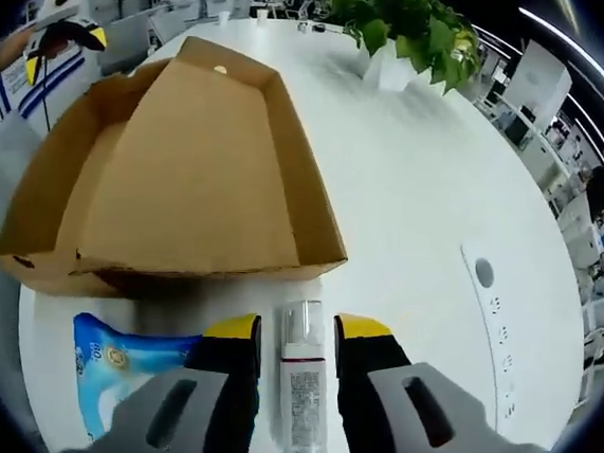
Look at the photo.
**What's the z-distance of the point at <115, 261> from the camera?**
0.084 metres.

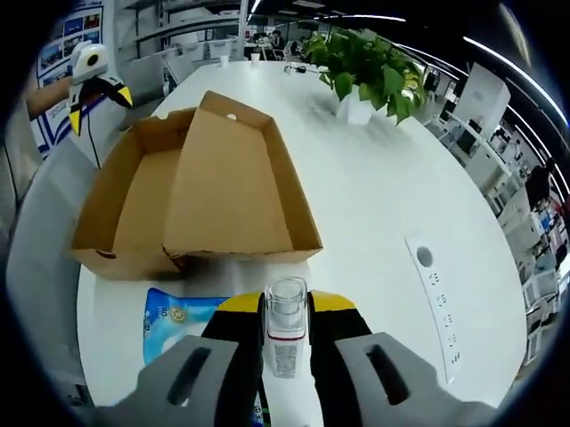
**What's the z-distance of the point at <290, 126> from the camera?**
0.442 metres.

